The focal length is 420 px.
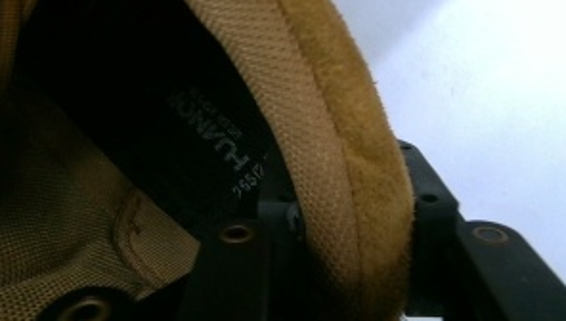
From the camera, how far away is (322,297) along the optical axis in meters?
0.075

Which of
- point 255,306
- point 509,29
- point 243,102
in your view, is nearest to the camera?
point 255,306

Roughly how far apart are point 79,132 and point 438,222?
0.431 feet

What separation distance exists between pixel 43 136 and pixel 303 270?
11.5 centimetres

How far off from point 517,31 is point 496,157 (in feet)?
0.195

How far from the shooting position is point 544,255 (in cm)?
20.4

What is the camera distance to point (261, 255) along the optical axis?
0.232 ft

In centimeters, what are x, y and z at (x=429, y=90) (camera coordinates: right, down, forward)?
(6.9, -3.3, 19.1)

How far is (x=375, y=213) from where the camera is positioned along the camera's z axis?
0.228 feet

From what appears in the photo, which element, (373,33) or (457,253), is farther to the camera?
(373,33)

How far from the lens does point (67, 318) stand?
2.33 inches

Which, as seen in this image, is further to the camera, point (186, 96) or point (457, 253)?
point (186, 96)

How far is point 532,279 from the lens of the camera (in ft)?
0.198

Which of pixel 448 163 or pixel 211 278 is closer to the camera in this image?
pixel 211 278

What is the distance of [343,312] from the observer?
0.240 ft

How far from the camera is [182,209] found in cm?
15.4

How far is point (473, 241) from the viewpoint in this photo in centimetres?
7.1

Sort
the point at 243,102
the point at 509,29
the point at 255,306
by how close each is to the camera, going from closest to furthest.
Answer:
the point at 255,306 → the point at 243,102 → the point at 509,29

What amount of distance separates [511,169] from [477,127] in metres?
0.028

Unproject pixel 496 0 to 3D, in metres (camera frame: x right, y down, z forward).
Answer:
(0.097, -0.072, 0.180)

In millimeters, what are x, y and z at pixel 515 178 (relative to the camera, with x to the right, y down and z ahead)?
(114, 9, 197)

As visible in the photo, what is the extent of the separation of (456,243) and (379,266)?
0.014m
